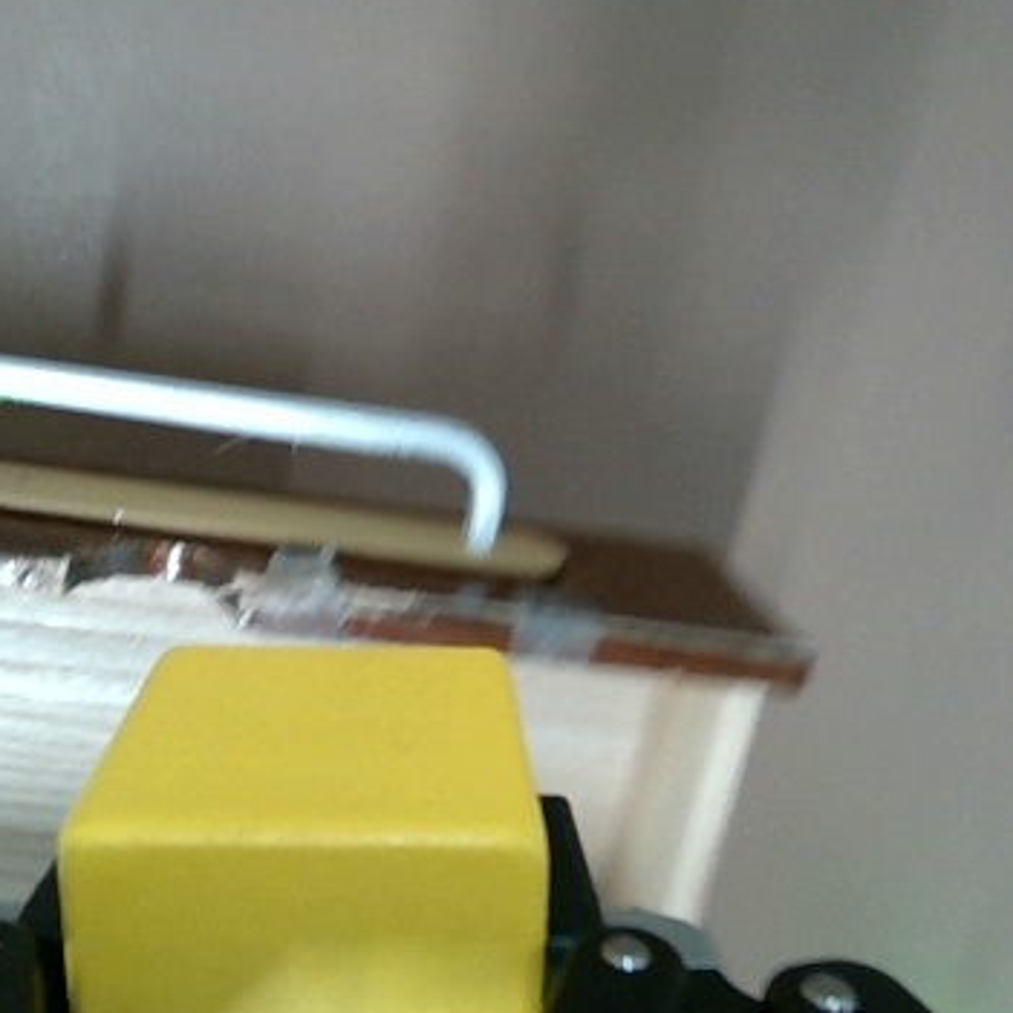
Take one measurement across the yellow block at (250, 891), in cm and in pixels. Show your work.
True span ≈ 5.0 cm
Endpoints: (62, 891), (544, 891)
Span in the image = 544 - 62 = 482 px
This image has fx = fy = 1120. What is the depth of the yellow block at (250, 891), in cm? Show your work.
Distance from the camera = focal length · true span / span in the image = 1120 · 5.0 / 482 = 11.6 cm
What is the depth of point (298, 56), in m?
0.40
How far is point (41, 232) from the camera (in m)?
0.42
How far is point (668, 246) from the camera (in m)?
0.43
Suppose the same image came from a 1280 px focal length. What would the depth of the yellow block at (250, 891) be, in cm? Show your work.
Distance from the camera = focal length · true span / span in the image = 1280 · 5.0 / 482 = 13.3 cm
